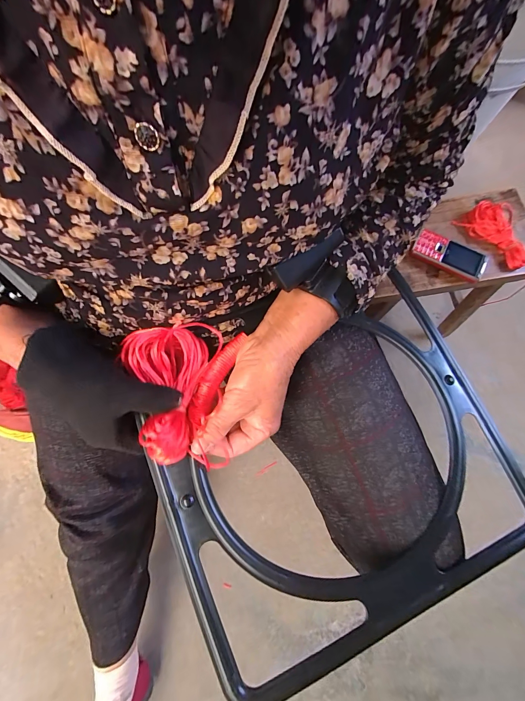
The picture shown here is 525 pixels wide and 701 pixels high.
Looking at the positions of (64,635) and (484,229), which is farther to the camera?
(64,635)

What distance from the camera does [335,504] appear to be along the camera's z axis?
0.298m

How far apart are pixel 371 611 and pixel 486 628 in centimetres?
72.0

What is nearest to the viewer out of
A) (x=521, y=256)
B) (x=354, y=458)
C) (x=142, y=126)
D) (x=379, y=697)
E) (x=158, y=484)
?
(x=142, y=126)

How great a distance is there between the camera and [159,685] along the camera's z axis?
2.096ft

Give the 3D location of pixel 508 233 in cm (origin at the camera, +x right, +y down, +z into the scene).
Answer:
(45.6, -21.8, 54.5)

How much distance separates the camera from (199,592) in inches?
9.47

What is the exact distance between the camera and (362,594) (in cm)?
25.5

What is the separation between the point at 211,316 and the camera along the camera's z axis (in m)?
0.283

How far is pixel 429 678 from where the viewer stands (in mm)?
639

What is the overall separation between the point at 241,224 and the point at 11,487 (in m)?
0.900

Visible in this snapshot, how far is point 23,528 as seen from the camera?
704 millimetres

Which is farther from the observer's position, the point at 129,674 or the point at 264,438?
the point at 129,674

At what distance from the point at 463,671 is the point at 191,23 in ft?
3.551

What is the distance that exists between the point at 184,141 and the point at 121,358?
0.622 ft

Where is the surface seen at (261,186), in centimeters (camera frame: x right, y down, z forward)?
(-0.1, -9.8, 17.5)

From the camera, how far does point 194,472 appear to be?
0.868ft

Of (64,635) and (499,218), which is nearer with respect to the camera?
(499,218)

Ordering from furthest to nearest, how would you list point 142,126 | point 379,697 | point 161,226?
point 379,697 → point 161,226 → point 142,126

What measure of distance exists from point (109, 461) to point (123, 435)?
167mm

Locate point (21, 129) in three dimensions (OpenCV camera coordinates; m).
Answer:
(-0.112, -0.102, 0.136)

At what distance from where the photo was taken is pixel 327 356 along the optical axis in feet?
1.017

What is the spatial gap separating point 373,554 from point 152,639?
68.0cm
